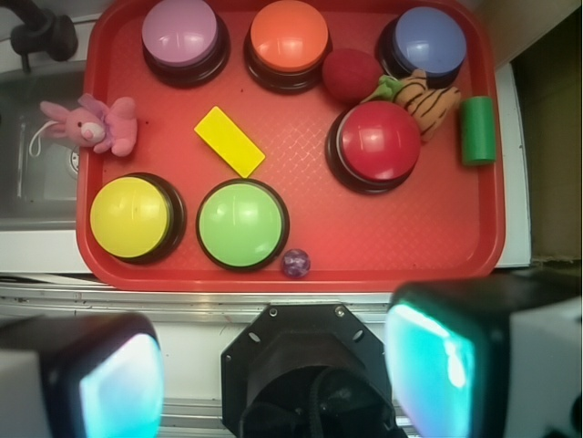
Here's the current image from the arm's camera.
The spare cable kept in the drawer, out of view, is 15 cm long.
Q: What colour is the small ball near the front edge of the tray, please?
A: Purple
Q: What's the distance from my viewpoint to the red tray at (437, 246), in mm?
A: 287 millimetres
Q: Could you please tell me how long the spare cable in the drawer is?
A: 15 cm
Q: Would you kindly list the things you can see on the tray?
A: There are six push buttons, a plush bunny, a striped plush toy, a round red item, two blocks and a small ball.
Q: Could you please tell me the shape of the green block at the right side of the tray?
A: A cylinder
